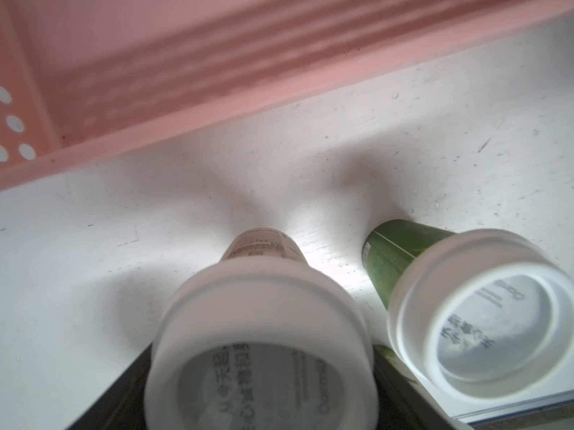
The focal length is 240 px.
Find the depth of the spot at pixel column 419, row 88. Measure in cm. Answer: Looks like 15.8 centimetres.
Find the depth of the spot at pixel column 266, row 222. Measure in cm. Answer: Looks like 16.9 centimetres.
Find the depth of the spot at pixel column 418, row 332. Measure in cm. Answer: Looks like 10.3 centimetres.
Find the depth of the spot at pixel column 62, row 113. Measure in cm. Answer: Looks like 13.6 centimetres.
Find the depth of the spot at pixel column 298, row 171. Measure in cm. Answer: Looks like 16.3 centimetres.
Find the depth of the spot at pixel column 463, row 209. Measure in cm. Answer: Looks like 18.1 centimetres.
